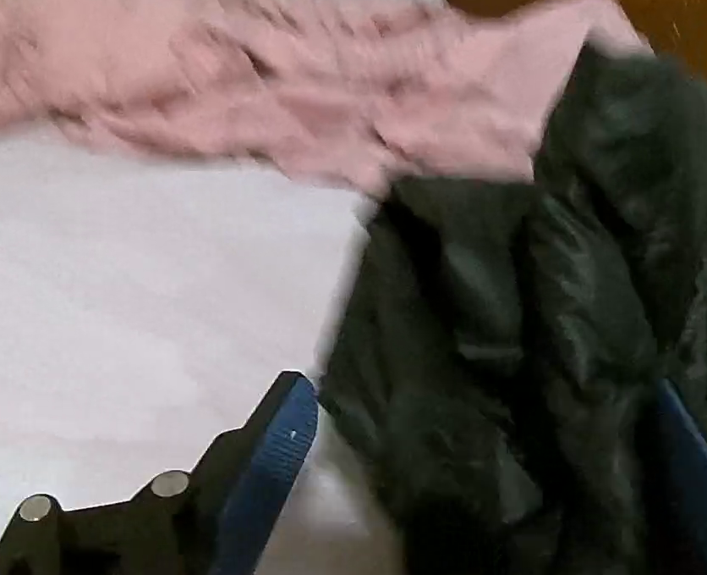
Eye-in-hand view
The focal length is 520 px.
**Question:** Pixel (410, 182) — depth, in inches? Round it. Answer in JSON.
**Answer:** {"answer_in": 7}

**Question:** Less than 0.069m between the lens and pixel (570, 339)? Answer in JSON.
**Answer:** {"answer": false}

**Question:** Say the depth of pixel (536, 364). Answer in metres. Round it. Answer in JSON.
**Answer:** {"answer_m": 0.13}

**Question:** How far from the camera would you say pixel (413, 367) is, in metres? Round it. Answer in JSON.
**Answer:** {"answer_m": 0.15}

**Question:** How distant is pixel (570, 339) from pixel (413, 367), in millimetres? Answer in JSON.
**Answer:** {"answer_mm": 49}

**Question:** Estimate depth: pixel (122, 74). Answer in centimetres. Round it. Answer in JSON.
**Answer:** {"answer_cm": 57}

